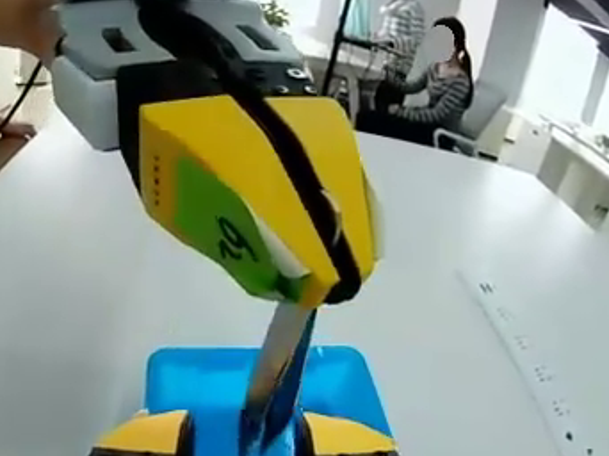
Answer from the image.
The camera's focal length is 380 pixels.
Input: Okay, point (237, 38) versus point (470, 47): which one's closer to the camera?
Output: point (237, 38)
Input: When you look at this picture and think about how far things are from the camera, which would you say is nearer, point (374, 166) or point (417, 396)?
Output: point (417, 396)
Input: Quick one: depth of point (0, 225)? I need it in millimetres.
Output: ~289mm
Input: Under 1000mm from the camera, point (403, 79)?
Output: nope
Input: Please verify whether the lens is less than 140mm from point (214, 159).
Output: yep
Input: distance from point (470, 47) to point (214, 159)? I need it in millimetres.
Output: ~4417mm
